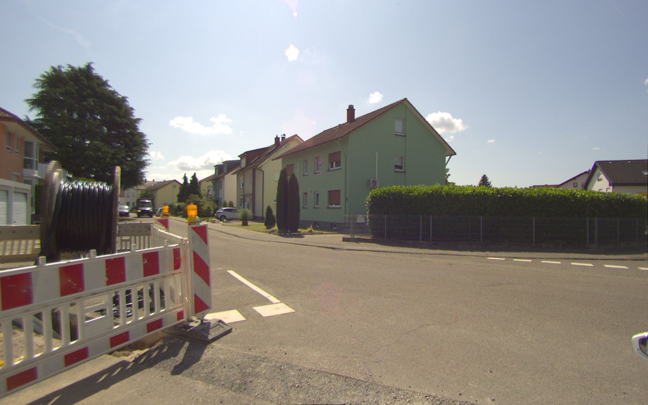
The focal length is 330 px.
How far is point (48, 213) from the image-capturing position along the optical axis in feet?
22.8

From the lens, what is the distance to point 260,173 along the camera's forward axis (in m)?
39.5

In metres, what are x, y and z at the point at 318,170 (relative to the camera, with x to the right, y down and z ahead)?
(-0.66, -2.62, 26.59)

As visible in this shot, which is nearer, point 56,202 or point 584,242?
point 56,202

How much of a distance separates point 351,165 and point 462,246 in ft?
38.2

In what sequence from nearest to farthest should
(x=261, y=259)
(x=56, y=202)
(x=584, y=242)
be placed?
(x=56, y=202) < (x=261, y=259) < (x=584, y=242)

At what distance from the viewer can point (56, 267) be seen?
8.06 meters

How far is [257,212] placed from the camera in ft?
131

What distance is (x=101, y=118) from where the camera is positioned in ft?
141

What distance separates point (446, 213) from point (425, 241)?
155 cm

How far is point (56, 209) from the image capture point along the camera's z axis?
23.3ft

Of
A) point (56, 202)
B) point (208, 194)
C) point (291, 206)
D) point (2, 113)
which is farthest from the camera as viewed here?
point (208, 194)

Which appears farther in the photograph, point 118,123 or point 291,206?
point 118,123

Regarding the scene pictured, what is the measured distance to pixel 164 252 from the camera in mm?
4065

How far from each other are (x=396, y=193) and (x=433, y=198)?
160 cm

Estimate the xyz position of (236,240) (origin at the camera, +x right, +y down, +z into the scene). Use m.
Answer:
(-3.85, 1.46, 14.21)

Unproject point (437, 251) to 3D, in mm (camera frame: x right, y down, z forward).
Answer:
(4006, 1609, 11967)

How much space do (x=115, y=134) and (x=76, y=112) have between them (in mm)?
5113

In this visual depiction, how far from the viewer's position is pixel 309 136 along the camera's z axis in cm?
3340

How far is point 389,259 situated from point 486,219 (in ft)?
23.2

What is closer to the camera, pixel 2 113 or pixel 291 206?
pixel 291 206

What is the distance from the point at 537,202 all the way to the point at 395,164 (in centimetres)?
1297

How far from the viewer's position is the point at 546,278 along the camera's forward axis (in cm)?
684
